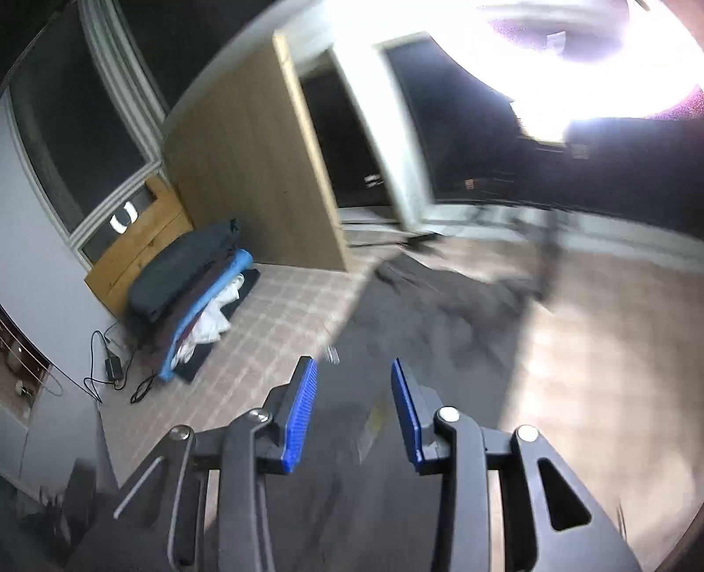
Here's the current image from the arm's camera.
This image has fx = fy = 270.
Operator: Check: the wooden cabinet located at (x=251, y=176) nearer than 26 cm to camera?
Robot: No.
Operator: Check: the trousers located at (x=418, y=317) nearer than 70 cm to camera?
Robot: Yes.
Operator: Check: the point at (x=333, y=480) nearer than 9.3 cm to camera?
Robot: No.
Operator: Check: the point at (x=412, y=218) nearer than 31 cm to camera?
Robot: No.
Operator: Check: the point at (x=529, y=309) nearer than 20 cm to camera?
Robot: No.
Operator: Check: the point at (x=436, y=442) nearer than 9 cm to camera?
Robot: Yes.
